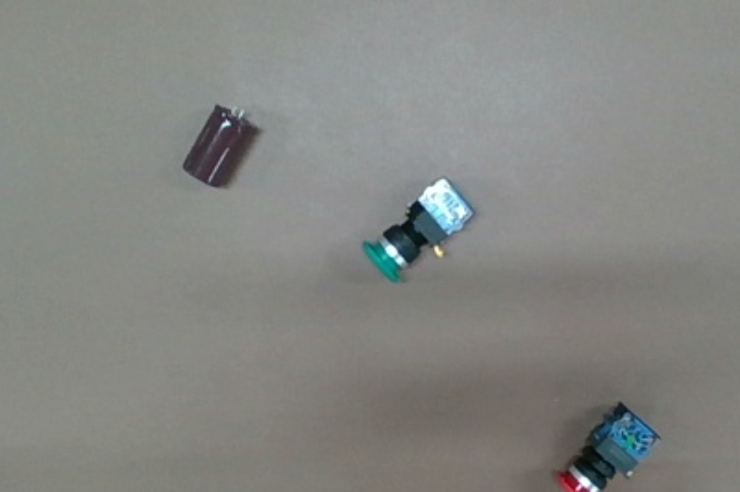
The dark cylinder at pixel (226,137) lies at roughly 49 centimeters from the camera.
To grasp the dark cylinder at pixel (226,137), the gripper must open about 3 centimeters.
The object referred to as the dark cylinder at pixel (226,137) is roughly 6 centimeters long.
